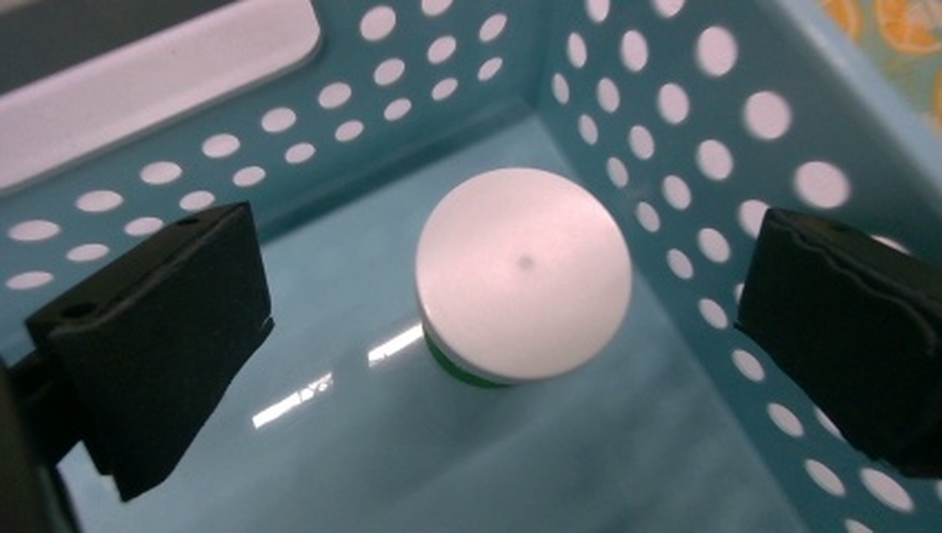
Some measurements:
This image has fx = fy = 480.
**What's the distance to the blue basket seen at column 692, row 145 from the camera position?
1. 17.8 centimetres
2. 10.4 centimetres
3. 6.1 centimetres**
2. 10.4 centimetres

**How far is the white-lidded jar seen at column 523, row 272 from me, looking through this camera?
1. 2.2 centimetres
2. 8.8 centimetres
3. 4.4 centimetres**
2. 8.8 centimetres

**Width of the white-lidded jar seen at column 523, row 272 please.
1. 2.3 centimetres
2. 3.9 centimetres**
2. 3.9 centimetres

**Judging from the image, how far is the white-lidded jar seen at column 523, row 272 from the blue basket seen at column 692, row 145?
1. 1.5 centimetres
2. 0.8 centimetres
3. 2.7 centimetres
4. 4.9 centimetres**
4. 4.9 centimetres

